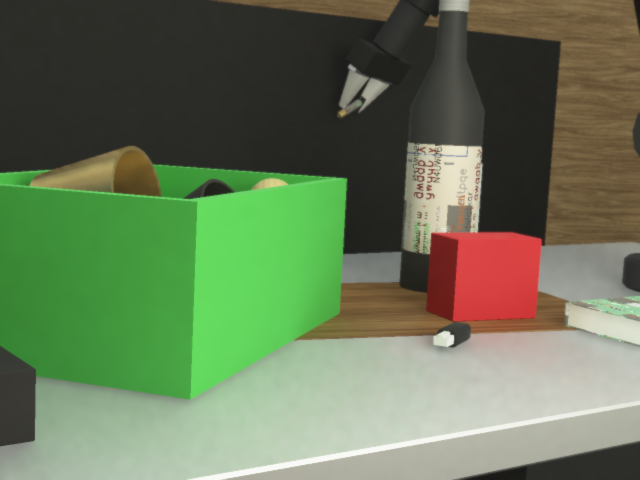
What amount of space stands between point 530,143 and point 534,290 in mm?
830

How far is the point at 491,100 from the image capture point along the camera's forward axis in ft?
5.324

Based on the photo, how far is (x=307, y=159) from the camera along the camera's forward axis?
144.4cm

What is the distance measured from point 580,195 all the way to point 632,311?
3864mm

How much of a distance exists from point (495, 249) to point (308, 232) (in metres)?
0.190

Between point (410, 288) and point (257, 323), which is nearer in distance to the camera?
point (257, 323)

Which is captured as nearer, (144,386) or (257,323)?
(144,386)

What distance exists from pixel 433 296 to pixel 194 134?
55.5 cm

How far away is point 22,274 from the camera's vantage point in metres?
0.627

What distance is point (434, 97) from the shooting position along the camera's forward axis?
3.239 feet

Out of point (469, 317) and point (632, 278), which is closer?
point (469, 317)

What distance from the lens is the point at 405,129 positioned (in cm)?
153.5

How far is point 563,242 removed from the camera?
4.585 metres

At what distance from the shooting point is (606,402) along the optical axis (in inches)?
25.28

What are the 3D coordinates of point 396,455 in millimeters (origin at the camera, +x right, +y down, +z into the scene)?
(42, 117, 539)

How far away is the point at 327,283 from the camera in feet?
2.751

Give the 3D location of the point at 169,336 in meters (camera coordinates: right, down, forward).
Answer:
(-0.091, 0.058, 0.598)
